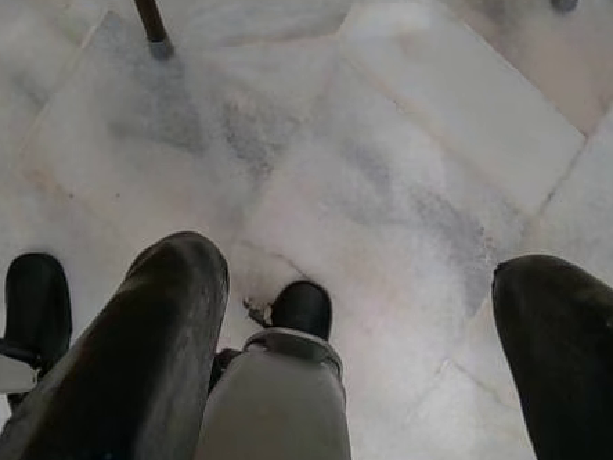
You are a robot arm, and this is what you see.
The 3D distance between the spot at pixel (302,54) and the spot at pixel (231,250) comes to 23.5 centimetres.
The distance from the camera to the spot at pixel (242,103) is 63.6 centimetres.
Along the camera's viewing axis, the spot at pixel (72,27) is 64.5 centimetres out.
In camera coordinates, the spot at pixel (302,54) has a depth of 63.5 centimetres.
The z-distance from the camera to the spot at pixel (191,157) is 63.7 centimetres.
